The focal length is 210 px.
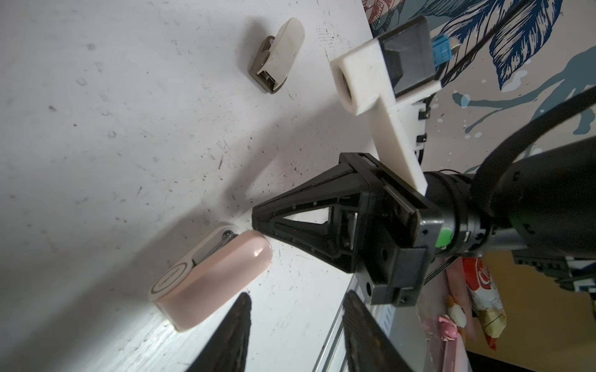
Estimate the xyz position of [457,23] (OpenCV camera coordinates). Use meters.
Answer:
(0.340, -0.312, 0.441)

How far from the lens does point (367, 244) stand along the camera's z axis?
0.458 ft

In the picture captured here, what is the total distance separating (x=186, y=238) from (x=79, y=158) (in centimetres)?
7.0

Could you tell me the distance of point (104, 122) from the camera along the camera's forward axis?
0.12 m

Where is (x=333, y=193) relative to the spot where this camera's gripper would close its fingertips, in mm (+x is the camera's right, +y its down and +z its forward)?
(24, -43, 39)

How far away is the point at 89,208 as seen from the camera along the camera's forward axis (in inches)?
4.33

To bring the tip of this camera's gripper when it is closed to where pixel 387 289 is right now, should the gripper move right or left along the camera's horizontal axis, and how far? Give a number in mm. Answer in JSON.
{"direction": "right", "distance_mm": 54}

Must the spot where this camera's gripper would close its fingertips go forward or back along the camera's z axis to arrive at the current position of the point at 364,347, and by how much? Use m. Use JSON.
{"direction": "back", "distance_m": 0.025}

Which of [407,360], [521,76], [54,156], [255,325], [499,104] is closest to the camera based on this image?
[54,156]

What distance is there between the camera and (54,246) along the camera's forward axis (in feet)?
0.33

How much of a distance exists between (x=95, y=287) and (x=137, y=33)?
14.5 centimetres

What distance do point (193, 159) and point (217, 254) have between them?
71 millimetres

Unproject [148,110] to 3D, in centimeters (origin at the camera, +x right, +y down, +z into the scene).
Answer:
(-9.6, -4.3, 13.6)

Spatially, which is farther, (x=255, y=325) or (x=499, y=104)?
(x=499, y=104)

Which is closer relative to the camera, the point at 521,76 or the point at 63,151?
the point at 63,151

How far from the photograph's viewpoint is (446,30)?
45.6 cm

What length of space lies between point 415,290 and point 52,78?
0.728ft

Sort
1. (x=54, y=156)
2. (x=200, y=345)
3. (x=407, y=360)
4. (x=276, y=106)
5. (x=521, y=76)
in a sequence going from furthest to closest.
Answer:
(x=521, y=76)
(x=407, y=360)
(x=276, y=106)
(x=200, y=345)
(x=54, y=156)

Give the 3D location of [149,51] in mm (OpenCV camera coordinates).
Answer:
(-100, -82, 141)

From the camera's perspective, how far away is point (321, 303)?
230mm

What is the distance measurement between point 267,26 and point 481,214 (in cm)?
25.6

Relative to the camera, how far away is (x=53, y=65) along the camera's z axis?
0.11 meters

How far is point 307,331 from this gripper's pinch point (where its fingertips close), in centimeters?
14.7

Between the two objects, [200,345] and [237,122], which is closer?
[200,345]

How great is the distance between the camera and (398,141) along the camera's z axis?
119 millimetres

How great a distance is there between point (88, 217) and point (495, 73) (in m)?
0.67

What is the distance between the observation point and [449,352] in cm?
49.5
